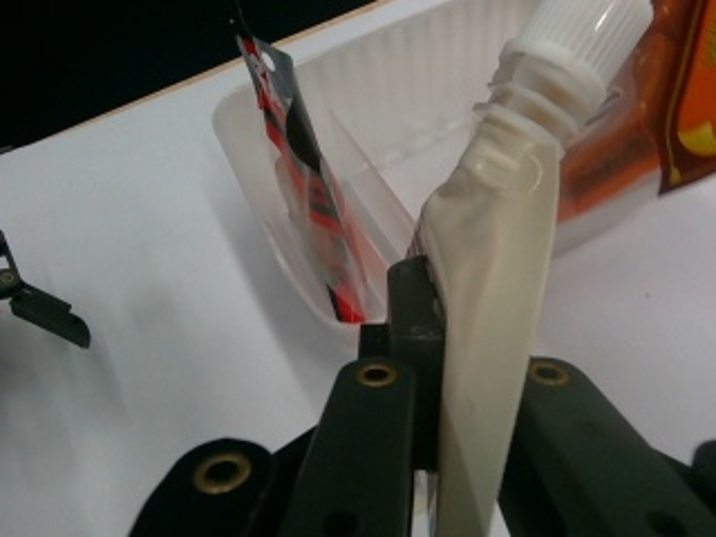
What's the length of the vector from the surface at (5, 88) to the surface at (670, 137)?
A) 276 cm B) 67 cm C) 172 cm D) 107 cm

B)

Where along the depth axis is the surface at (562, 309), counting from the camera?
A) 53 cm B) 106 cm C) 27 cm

C)

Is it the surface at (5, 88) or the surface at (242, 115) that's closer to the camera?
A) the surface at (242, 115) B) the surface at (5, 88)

A)

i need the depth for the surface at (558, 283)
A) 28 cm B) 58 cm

A)

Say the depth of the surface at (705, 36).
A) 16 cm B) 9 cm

A)

